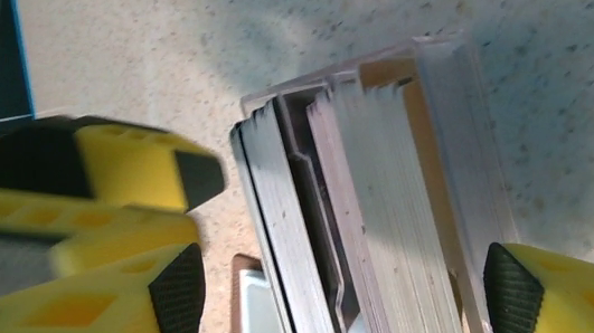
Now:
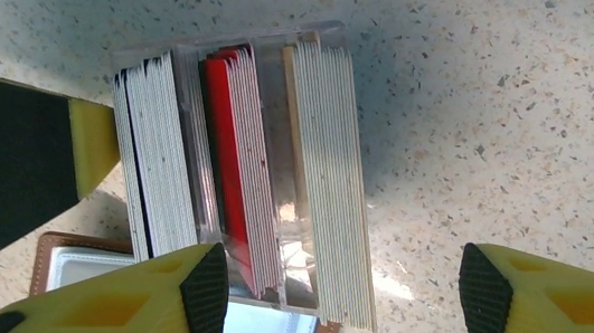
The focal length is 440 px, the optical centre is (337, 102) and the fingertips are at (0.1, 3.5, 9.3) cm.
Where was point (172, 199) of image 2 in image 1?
[297, 256]
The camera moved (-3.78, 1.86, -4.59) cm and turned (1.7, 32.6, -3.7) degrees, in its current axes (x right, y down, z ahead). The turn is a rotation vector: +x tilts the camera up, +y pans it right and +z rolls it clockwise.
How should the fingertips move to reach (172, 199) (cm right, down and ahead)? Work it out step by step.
In image 1: (297, 256)
Lens distortion: small
With the camera's turn undone = (297, 256) rotated by (-1.7, -32.6, 3.7) degrees = (-22, 302)
Parallax in x = -22 - 172 = -194 px
Pixels from centre = -22 - 337 = -359 px
Depth = (focal length * move right - pixels from centre * move ahead) / parallax = (440 * (-3.78) - (-359) * (-4.59)) / (-194) = (-1663.2 - 1647.81) / (-194) = -3311.01 / (-194) = 17.1 cm
Right of the camera = (x - centre x) * depth / focal length = (172 - 337) * 17.1 / 440 = -6.4 cm
Down from the camera = (y - centre y) * depth / focal length = (199 - 102) * 17.1 / 440 = 3.8 cm
Offset = (right, down, depth) - fingertips = (-6.4, 3.8, 17.1) - (0.1, 3.5, 9.3) = (-6.5, 0.3, 7.8) cm
Between the fingers? no
